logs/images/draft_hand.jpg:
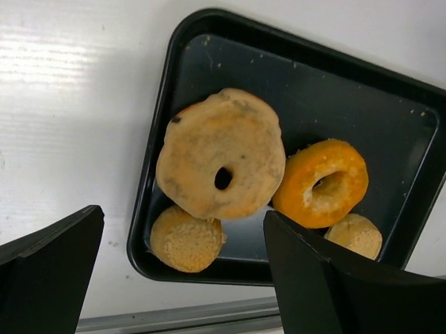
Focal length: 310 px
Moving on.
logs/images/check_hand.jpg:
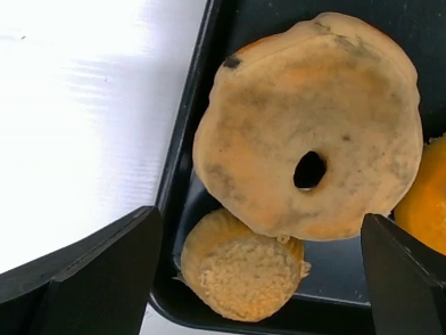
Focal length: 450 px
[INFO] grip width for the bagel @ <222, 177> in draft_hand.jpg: 103 mm
